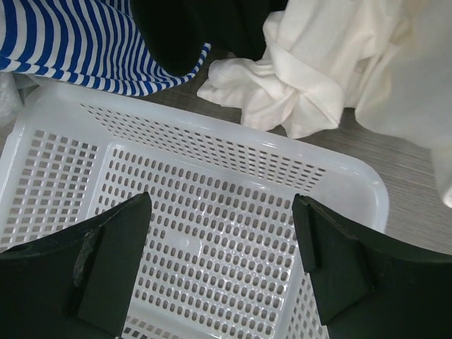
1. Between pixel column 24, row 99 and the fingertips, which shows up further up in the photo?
Pixel column 24, row 99 is further up in the photo.
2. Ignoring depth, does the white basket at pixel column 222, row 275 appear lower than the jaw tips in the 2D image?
Yes.
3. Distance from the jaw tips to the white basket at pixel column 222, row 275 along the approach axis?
3 cm from the fingertips.
